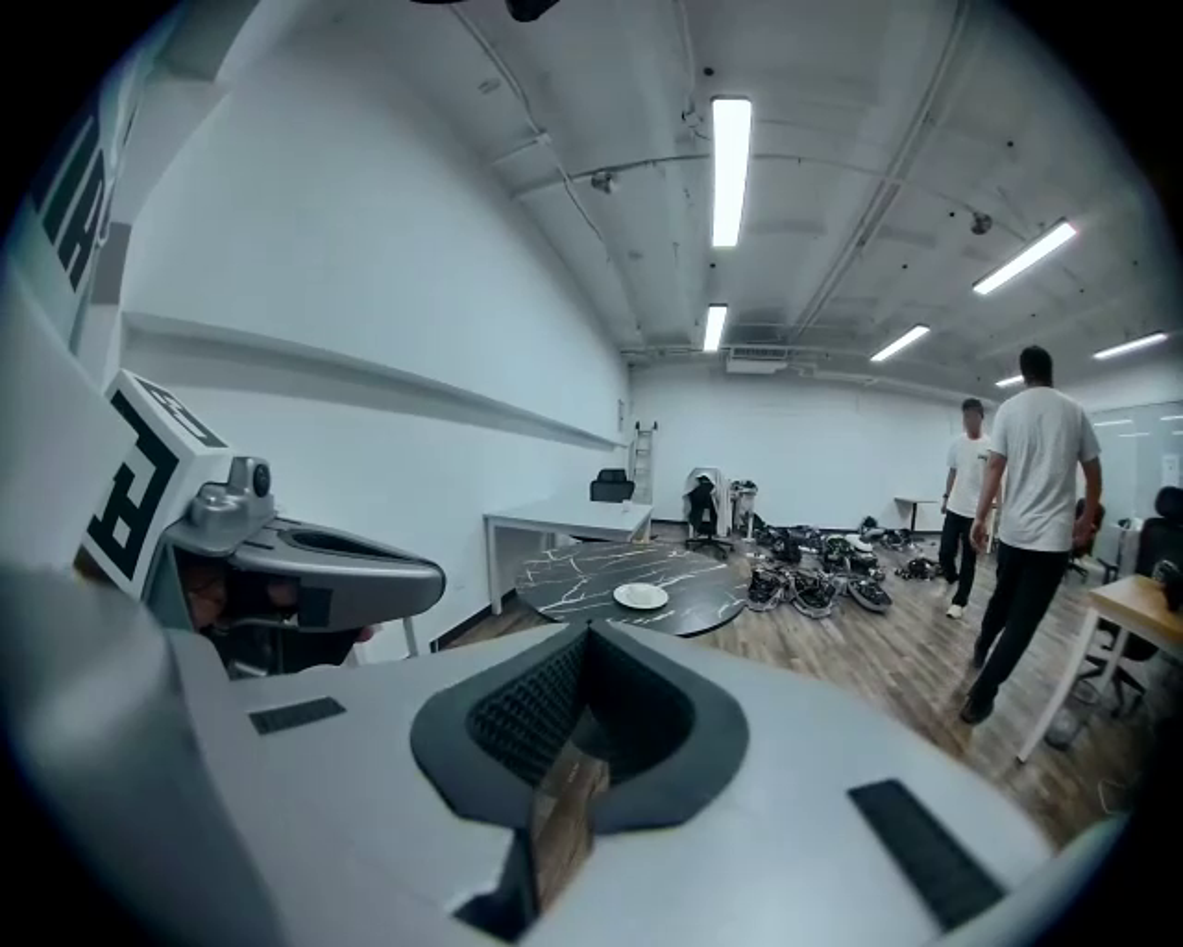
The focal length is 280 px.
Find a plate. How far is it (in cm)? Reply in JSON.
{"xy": [642, 596], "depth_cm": 74.4}
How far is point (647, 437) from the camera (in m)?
5.100
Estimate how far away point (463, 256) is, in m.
1.193
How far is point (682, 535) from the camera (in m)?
4.163
